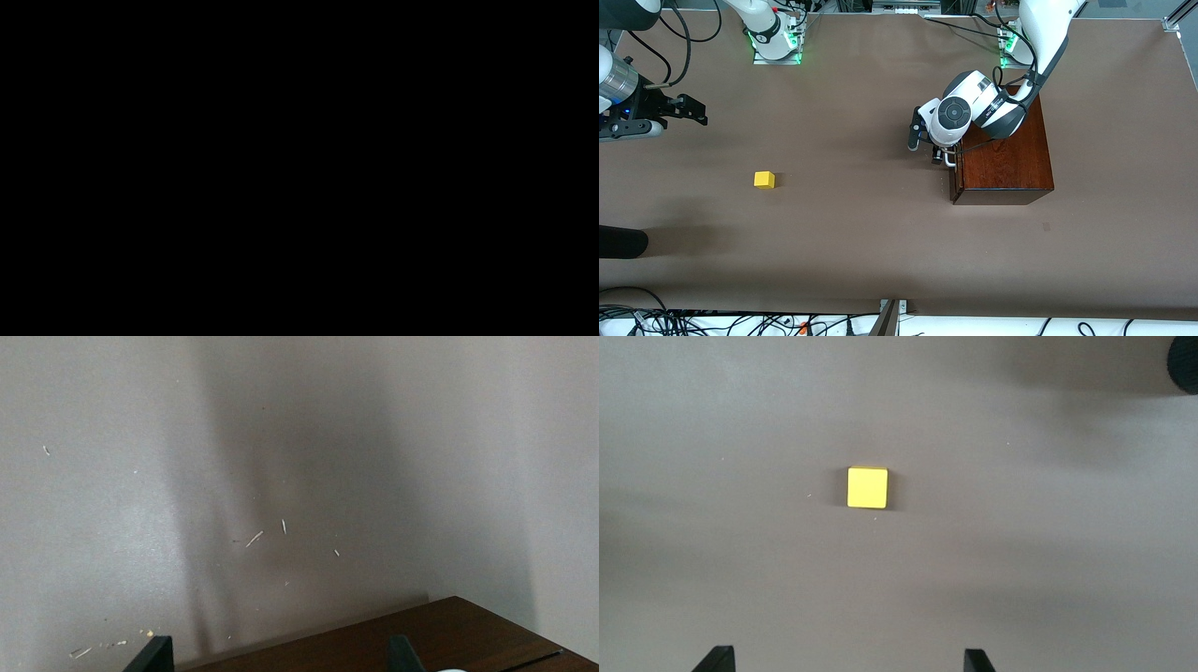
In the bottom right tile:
Operator: How far is the fingertip position from the cube at pixel (x=868, y=488)? Tell me briefly.
Robot: Estimated at 353 mm.
